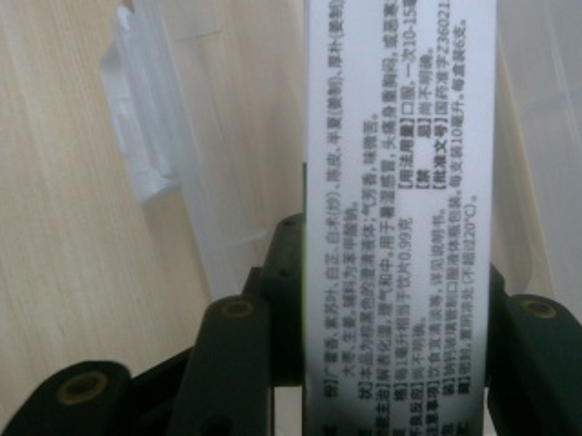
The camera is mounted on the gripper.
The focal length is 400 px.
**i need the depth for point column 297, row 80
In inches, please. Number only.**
9.6

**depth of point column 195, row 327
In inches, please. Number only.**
10.0

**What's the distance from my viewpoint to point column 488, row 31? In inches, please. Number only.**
2.4

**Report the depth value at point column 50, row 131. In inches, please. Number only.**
9.7

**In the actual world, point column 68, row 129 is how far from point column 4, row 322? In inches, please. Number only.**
4.8

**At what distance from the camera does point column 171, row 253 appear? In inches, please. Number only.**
9.9

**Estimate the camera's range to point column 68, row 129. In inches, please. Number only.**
9.7

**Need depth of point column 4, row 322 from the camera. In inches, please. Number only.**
9.9

